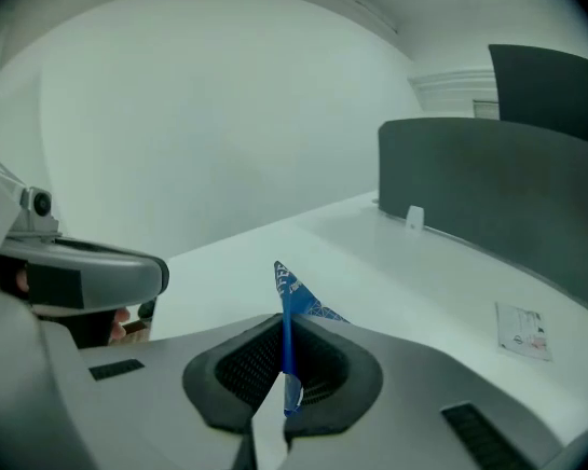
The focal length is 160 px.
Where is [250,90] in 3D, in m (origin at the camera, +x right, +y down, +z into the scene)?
(-0.277, -0.953, 0.835)

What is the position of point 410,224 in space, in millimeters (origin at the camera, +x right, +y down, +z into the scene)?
(285, -24, 352)

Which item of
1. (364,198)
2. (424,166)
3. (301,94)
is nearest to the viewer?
(424,166)

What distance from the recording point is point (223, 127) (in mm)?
857

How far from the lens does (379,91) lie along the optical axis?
131.0 cm

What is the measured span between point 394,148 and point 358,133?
1.29 metres

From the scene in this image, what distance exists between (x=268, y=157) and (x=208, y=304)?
1.03 m

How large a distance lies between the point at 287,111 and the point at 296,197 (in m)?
0.64

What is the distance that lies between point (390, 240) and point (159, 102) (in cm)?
130.7

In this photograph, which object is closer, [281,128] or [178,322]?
[178,322]

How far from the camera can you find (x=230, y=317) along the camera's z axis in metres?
0.22

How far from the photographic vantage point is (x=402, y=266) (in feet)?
0.83

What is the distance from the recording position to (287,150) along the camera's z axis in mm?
1088

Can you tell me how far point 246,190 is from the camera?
1054 millimetres

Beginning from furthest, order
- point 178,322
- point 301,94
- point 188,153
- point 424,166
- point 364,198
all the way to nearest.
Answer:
point 301,94, point 188,153, point 364,198, point 424,166, point 178,322

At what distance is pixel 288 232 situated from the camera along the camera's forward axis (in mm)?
440

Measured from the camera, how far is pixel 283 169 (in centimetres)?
111.8

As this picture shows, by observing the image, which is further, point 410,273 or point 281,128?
point 281,128

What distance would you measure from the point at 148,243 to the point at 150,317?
0.51m

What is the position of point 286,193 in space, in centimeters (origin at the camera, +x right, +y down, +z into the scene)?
(-5.6, -31.1, 119.2)

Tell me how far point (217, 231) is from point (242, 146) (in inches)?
23.42

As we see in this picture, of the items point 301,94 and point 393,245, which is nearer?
point 393,245

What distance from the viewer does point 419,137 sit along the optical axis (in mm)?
264
